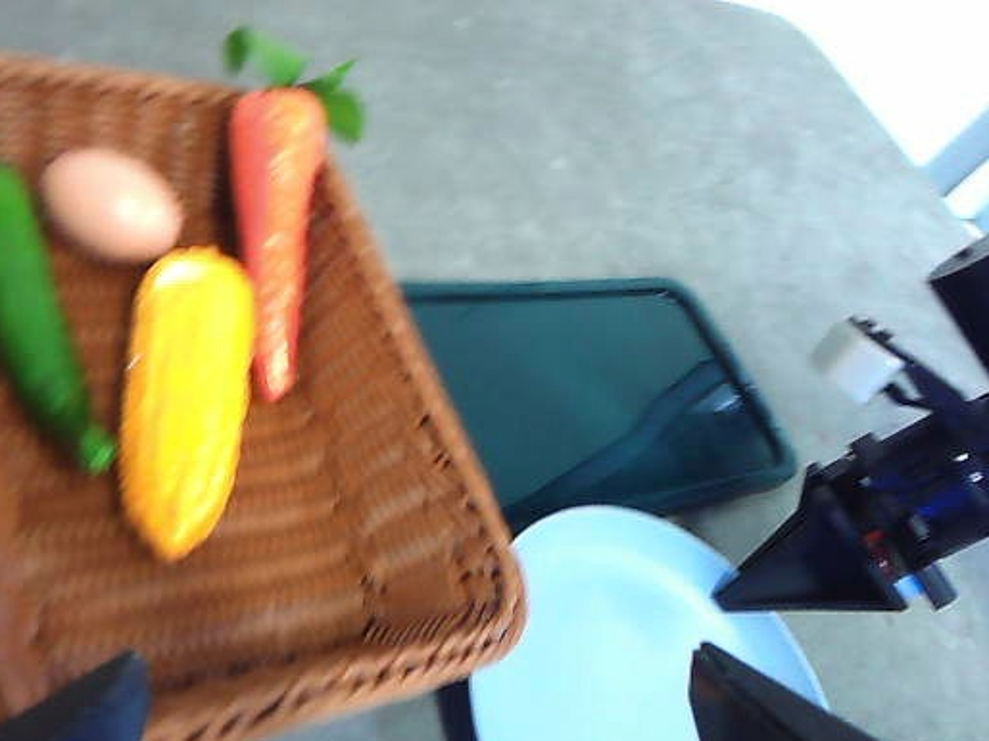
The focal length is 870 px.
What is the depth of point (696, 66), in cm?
85.9
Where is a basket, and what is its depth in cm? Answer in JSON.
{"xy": [388, 576], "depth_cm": 36.5}
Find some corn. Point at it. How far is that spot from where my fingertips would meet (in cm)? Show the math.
Where the fingertips would meet: at (428, 671), depth ≈ 12.3 cm
Corn: at (185, 400), depth ≈ 32.6 cm
Forward = object depth - fingertip depth = 32.6 - 12.3 = 20.3 cm
Right of the fingertips ≈ -8.9 cm
Down from the fingertips ≈ -5.3 cm
Straight-line distance = √(forward² + right² + down²) = √(20.3² + (-8.9)² + (-5.3)²) = 22.8 cm
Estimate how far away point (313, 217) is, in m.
0.417
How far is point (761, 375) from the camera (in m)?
0.611
